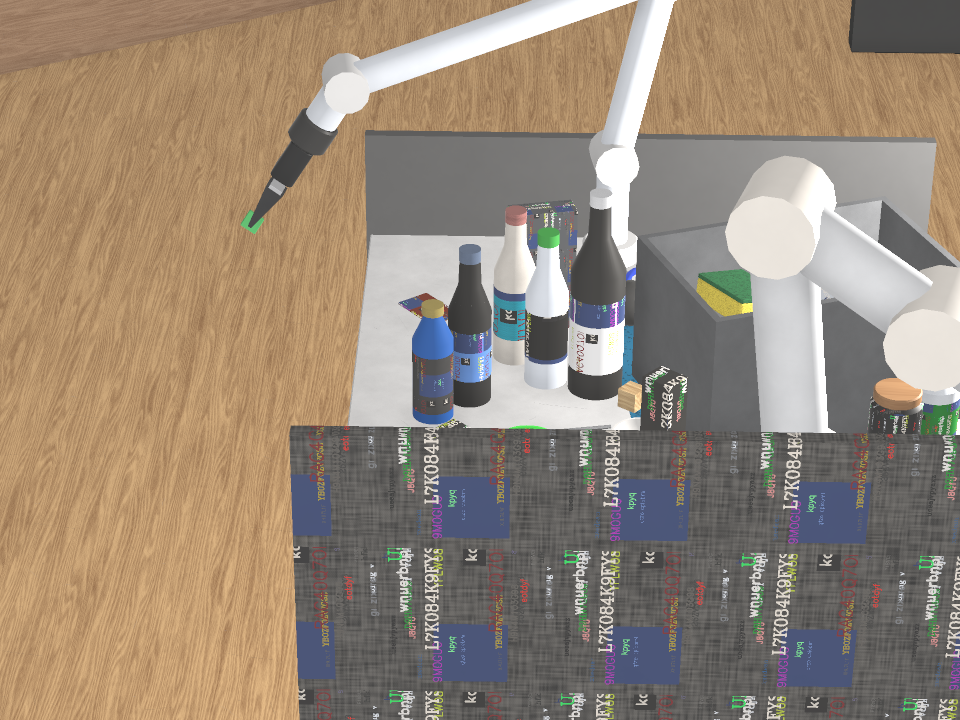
The block at <630, 396> or point <420, 234>, which one's closer? Answer in JSON.

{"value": "block at <630, 396>"}

Point <829, 60> or the bottle at <511, 289>, which one's closer? Answer in JSON.

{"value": "bottle at <511, 289>"}

Point <363, 212> or point <691, 380>, which one's closer? Answer in JSON.

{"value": "point <691, 380>"}

How far away does point <572, 308> sit from the point where this was shot? Use m. Answer in JSON.

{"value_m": 3.48}

Checking: how far is point <610, 343> from my camera right now? Use m. Answer in JSON.

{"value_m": 3.49}

What's the range from the camera to point <509, 317>? Use m. Answer in JSON.

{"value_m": 3.58}

